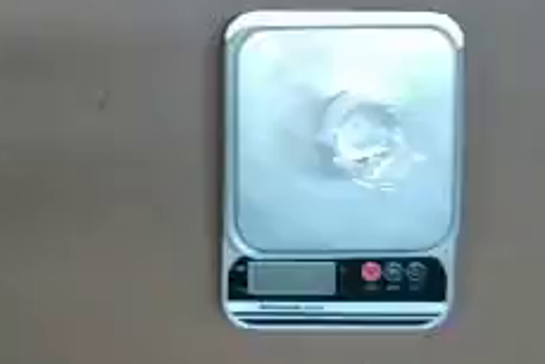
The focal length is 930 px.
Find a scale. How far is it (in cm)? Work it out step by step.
Pixel: (346, 101)
Edge pixels: (338, 326), (345, 12)
Apparent size = sqrt((345 - 338)^2 + (326 - 12)^2) = 314 px
Real size ≈ 19.9 cm
Distance = focal length * real size / apparent size = 930 * 19.9 / 314 = 58.9 cm
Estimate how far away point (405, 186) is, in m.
0.56
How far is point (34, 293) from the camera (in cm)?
60.2
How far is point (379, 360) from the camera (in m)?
0.60
